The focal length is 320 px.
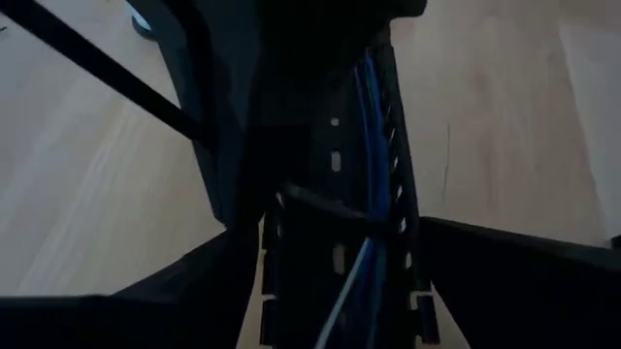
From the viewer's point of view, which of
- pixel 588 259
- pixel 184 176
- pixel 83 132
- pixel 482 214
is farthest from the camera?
pixel 83 132

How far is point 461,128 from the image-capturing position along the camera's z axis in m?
0.17

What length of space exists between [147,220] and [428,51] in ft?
0.61

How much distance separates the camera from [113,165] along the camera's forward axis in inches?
6.94

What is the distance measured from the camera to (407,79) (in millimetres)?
184

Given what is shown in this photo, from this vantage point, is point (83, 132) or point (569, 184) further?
point (83, 132)

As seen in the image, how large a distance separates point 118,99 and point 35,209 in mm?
79

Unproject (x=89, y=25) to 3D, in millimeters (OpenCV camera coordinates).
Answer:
(-172, -117, 240)

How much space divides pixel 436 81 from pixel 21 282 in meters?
0.24

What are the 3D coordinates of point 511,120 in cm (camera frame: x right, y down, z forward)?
(10.5, -3.0, 16.5)

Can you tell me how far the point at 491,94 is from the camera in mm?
174

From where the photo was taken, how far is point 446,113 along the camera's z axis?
0.17m

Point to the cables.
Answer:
(374,166)

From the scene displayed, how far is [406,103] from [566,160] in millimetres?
82

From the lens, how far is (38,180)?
17.6 centimetres

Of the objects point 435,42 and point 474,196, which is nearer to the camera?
point 474,196

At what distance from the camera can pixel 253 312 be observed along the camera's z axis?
0.13m

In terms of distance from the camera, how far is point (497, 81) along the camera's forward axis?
0.18m
